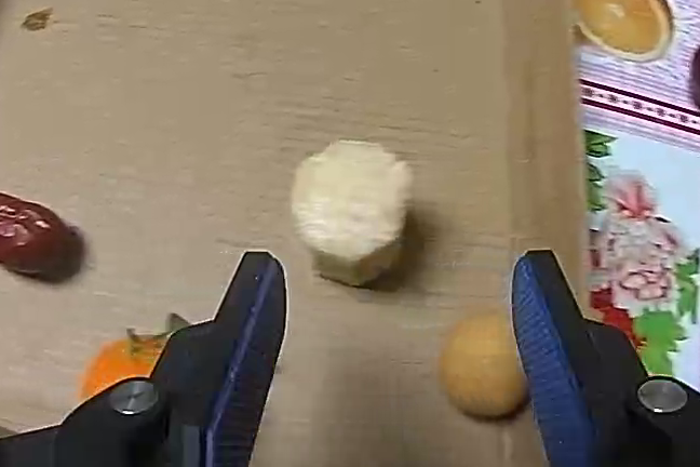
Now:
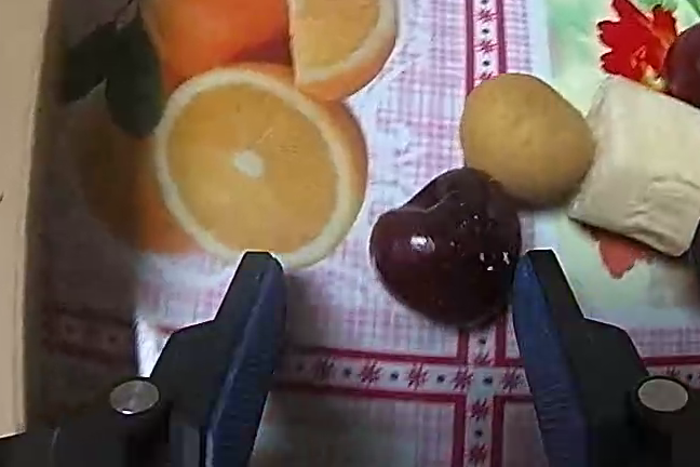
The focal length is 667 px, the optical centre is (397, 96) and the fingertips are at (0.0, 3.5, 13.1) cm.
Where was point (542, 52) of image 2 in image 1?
out of view
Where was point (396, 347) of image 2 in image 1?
[695, 108]
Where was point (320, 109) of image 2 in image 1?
out of view
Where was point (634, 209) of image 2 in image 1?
out of view
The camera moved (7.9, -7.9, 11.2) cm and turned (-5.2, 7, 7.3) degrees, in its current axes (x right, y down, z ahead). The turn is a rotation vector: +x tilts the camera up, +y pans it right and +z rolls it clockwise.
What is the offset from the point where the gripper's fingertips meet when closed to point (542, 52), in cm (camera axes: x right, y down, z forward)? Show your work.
In image 1: out of view, so can't triangulate
Estimated depth ≈ 16.3 cm
Right of the camera = (x − centre x) × depth ÷ focal length = (542 − 397) × 16.3 ÷ 667 = 3.5 cm
Down from the camera = (y − centre y) × depth ÷ focal length = (52 − 96) × 16.3 ÷ 667 = -1.1 cm
From the fingertips = (right, down, depth) − fingertips = (3.5, -1.1, 16.3) − (0.0, 3.5, 13.1) = (3.5, -4.6, 3.2) cm
Between the fingers? no
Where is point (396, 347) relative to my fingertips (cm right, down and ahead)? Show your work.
In image 1: (695, 108)
Lens distortion: large, but it mostly cancels out here
Corrected for the turn = (695, 108) rotated by (5.2, -7, -7.3) degrees = (599, 17)
Shift in y = 17 − 347 = -330 px
Pixels from centre = 17 − 96 = -79 px
Depth = (focal length × move down − pixels from centre × move ahead) ÷ shift = (667 × (-7.9) − (-79) × 11.2) ÷ (-330) = (-5269.3 − (-884.8)) ÷ (-330) = -4384.5 ÷ (-330) = 13.3 cm
Right of the camera ≈ 0.0 cm
Down from the camera ≈ 5.3 cm
From the fingertips = (right, down, depth) − fingertips = (0.0, 5.3, 13.3) − (0.0, 3.5, 13.1) = (0.0, 1.8, 0.2) cm
Between the fingers? maybe
